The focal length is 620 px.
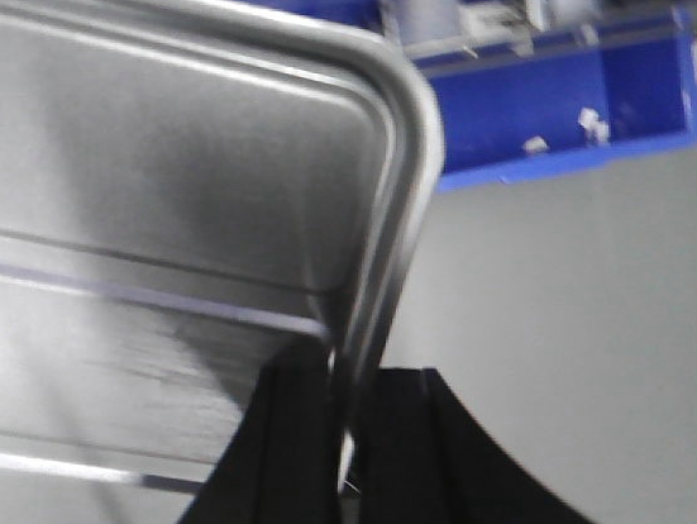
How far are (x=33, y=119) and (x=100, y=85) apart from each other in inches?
0.57

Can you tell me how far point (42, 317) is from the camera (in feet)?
0.419

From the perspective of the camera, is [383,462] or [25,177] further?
[25,177]

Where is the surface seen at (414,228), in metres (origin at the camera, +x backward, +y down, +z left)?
(-0.109, -0.006, -0.011)

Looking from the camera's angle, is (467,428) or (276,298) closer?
(467,428)

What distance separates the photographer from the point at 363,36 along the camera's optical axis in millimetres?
99

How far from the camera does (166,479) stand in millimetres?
145

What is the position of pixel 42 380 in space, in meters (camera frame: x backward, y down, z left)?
(-0.132, 0.025, 0.064)

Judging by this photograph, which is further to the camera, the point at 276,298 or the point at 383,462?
the point at 276,298

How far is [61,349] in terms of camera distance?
130 mm

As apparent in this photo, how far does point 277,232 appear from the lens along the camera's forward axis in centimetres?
12.1

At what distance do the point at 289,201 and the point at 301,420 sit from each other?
4.3 centimetres

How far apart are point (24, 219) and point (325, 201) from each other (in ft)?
0.192

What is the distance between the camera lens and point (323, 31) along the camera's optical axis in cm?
10.0

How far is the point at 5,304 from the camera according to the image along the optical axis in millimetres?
127

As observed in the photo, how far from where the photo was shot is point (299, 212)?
119 millimetres

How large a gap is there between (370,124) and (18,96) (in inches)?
2.55

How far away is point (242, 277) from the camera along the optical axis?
4.87 inches

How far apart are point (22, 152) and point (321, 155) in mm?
56

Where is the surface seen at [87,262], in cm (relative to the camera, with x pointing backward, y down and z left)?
(-12.4, 0.0, 5.2)
